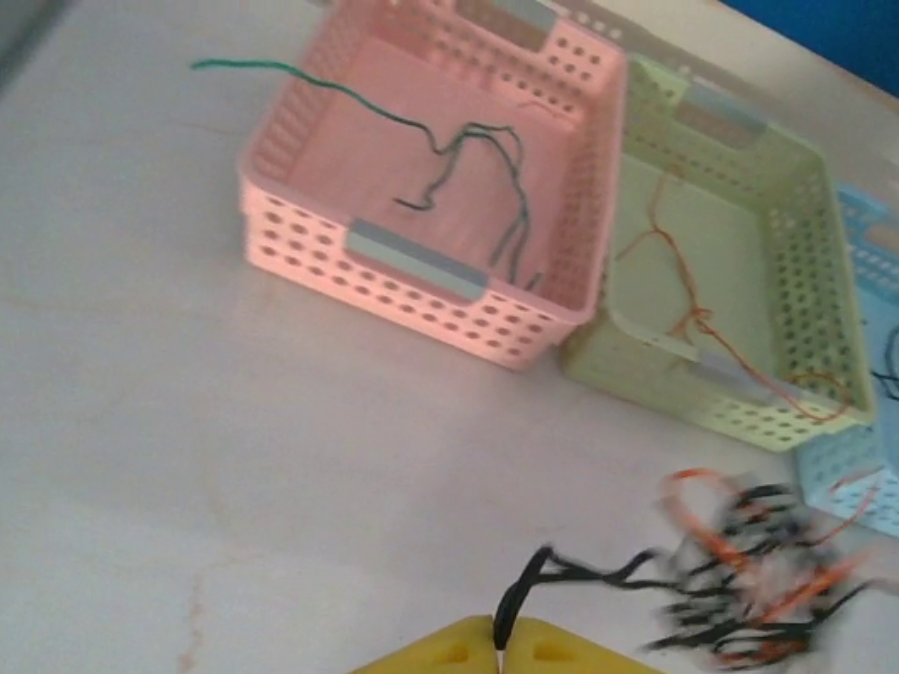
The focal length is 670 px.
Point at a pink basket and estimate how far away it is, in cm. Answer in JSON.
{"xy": [447, 63], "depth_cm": 55.6}
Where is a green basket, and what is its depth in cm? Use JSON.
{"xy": [749, 202], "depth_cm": 63.2}
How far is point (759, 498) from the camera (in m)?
0.484
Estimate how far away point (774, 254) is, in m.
0.603
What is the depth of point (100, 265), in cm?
37.2
